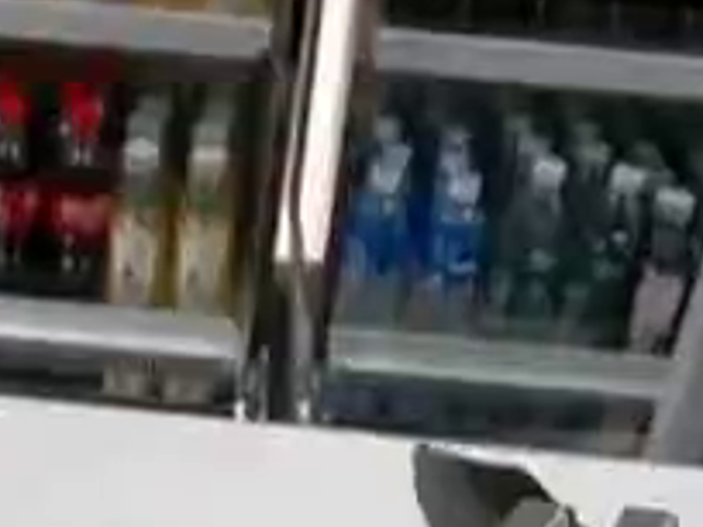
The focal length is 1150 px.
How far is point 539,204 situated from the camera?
1203 mm

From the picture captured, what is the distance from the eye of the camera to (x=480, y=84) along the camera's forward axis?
1.355 metres

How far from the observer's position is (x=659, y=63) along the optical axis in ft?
3.761

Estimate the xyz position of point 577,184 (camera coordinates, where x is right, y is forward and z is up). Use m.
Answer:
(0.224, 1.217, 0.081)

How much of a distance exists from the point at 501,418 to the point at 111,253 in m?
0.452

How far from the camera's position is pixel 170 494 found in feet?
1.238

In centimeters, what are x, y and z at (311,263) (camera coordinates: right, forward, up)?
(-4.4, 113.6, 0.0)

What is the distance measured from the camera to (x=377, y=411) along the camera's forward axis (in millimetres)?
1225

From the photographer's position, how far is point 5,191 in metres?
1.147

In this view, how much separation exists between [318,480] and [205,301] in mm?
834

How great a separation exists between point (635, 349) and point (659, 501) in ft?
2.907

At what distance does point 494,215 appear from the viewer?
122.5 centimetres

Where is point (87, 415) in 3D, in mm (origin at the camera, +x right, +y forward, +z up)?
(-96, 406, -55)

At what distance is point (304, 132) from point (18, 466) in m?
0.714

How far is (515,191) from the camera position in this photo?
1207 mm

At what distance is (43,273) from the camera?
3.959ft

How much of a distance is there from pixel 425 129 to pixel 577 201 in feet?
0.658
